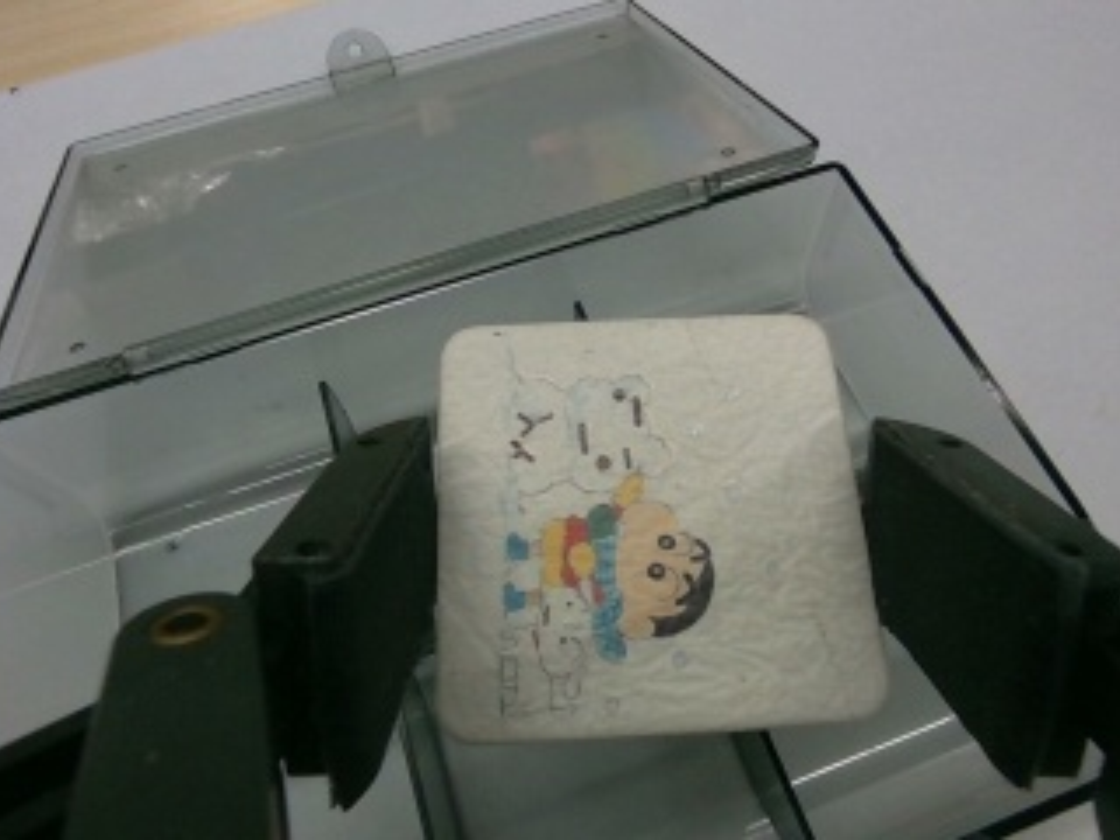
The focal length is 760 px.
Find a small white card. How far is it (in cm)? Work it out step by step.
Location: (656, 607)
Endpoints: (442, 536), (858, 517)
Size in the image = √((858 − 442)² + (536 − 517)²) = 416 px
Actual size ≈ 4.9 cm
Distance from the camera = focal length × actual size / size in the image = 760 × 4.9 / 416 = 9.0 cm
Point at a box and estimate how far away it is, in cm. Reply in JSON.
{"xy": [540, 173], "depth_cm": 22.1}
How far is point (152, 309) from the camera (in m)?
0.200
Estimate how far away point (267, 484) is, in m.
0.180
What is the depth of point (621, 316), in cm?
18.6
